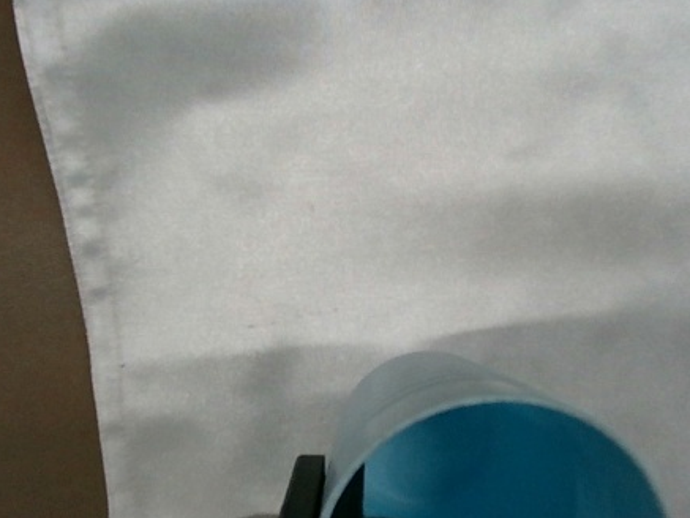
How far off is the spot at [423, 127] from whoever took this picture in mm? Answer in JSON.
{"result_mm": 229}

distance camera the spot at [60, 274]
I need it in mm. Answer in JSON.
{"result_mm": 234}

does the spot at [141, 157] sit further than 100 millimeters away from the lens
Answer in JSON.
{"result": true}

